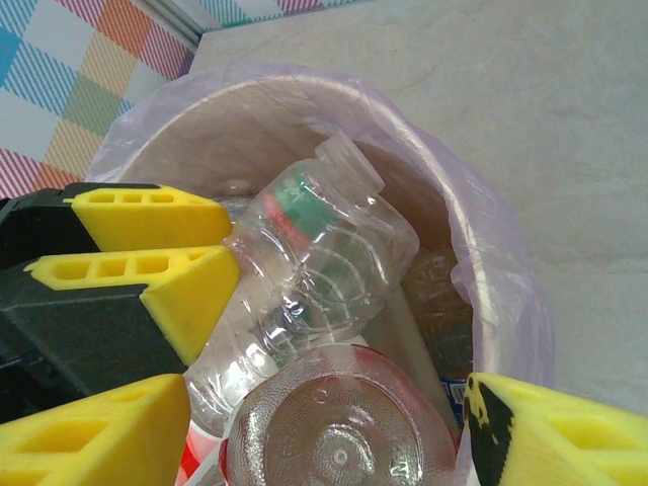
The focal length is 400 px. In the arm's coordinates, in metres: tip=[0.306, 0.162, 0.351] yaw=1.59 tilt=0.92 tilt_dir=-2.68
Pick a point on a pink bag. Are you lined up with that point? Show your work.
Pink bag: pixel (485, 238)
Spot straight below the gripper: (401, 391)
Gap right in the picture ≈ 0.035 m
Gap up in the picture ≈ 0.047 m
Picture right, in the arm's axes = (cos(yaw), sin(yaw)) = (cos(1.59), sin(1.59)) = (-0.019, 1.000)
Picture up, in the arm's axes = (-sin(yaw), cos(yaw)) = (-1.000, -0.019)
Move = gap right × picture right + gap up × picture up = 0.035 × (-0.019, 1.000) + 0.047 × (-1.000, -0.019) = (-0.048, 0.034) m
Goal = tip + move = (0.306, 0.162) + (-0.048, 0.034) = (0.258, 0.196) m
Distance to move = √((-0.048)² + 0.034²) = 0.059 m
Lined up (within 0.02 m)? 0.059 ≥ 0.02, so no
